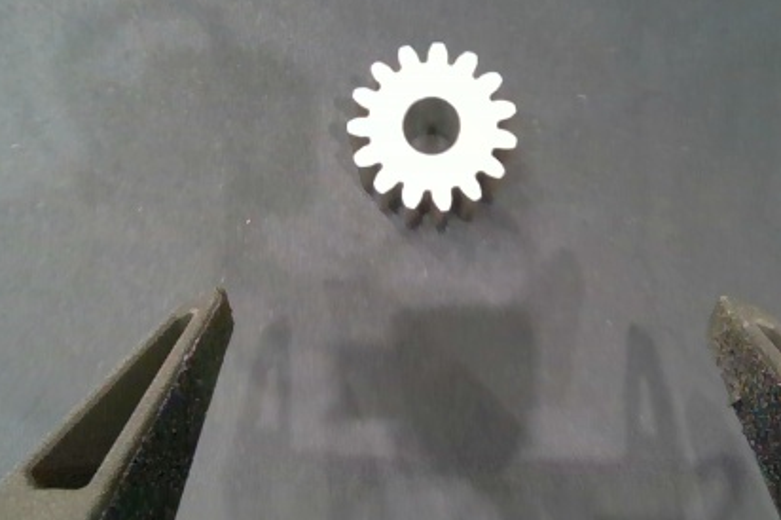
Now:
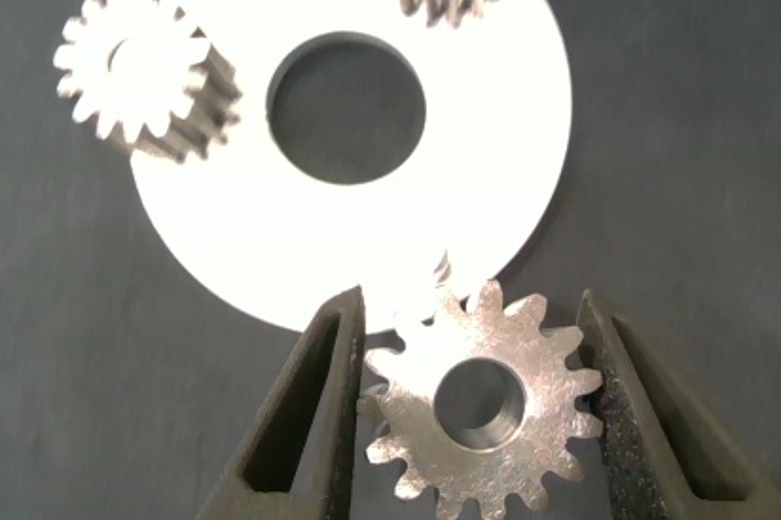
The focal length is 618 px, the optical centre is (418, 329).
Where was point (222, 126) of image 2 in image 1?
out of view
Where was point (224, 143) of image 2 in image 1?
out of view
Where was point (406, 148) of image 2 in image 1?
out of view
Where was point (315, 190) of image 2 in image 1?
out of view
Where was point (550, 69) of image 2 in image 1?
out of view
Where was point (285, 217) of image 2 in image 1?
out of view
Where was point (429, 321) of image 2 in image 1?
moved
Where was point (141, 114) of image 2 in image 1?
out of view
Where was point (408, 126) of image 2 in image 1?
out of view
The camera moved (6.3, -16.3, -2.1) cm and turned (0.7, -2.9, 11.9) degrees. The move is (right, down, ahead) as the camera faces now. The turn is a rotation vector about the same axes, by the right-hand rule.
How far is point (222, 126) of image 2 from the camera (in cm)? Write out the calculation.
In image 1: out of view, so can't triangulate
Depth by eye ≈ 19.4 cm
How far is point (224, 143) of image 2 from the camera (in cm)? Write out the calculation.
In image 1: out of view, so can't triangulate
Depth by eye ≈ 19.4 cm
